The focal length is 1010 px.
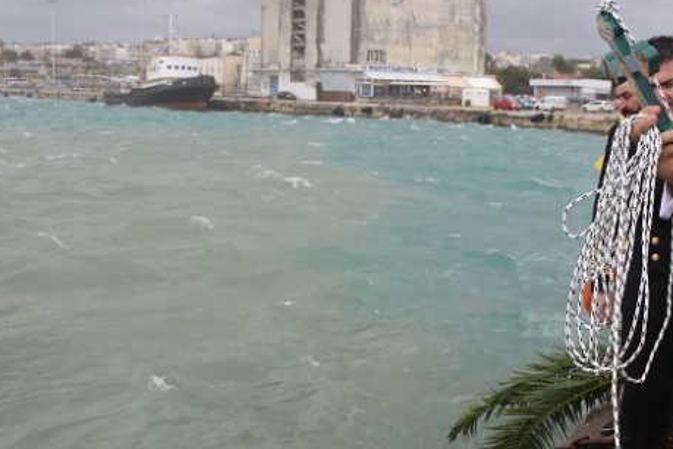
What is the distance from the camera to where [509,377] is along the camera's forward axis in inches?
530

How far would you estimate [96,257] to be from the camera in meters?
22.0

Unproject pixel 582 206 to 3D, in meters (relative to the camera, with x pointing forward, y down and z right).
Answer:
(32.90, -0.60, 8.14)

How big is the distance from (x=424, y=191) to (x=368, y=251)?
50.9 feet

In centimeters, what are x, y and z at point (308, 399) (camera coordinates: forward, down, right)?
(1275, 223, -35)

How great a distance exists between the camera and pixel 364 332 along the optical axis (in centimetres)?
1632

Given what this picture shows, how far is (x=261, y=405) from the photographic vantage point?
1257 centimetres

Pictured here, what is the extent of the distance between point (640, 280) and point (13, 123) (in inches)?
3065

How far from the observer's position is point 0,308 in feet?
57.1

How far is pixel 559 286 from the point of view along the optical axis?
20.6m

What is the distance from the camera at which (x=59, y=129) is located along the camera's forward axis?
7151 cm

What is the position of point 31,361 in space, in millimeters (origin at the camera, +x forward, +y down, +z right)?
(14444, 1942, -4262)

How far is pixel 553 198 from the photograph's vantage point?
131 ft

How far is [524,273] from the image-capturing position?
73.5 feet
